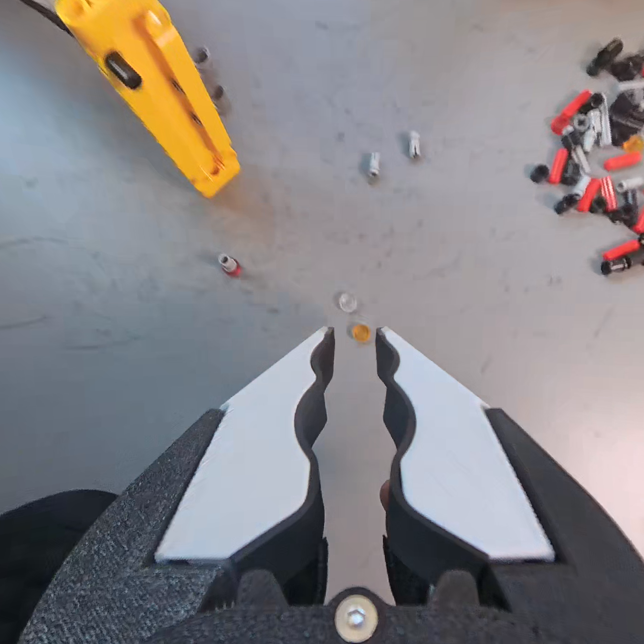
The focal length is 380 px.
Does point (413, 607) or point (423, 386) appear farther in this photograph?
point (423, 386)

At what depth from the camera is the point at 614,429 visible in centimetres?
16.1

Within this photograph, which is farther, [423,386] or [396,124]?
[396,124]

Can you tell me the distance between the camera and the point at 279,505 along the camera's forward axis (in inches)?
2.69

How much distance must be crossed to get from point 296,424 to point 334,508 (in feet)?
0.325

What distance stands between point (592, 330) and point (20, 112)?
0.939 feet

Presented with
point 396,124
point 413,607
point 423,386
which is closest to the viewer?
point 413,607

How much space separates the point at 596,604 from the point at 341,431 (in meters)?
0.128

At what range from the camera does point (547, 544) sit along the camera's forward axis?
5.7cm

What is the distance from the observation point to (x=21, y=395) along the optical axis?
186mm

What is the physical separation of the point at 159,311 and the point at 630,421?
0.225 metres

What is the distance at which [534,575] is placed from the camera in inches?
2.07

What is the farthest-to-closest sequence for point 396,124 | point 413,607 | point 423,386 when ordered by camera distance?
point 396,124, point 423,386, point 413,607

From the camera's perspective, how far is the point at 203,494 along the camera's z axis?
7.2 cm

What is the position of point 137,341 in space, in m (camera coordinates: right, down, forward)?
(-0.083, 0.011, 0.186)

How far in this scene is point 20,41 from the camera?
0.215 metres

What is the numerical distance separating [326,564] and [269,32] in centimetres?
25.2

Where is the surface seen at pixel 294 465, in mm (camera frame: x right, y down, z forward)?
(-5, 30, 77)

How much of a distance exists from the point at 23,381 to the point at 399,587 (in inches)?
7.63

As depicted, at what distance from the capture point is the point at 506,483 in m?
0.069

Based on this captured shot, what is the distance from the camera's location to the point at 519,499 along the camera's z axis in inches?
2.56

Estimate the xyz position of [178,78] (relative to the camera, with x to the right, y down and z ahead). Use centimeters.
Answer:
(-4.4, -7.5, 13.9)
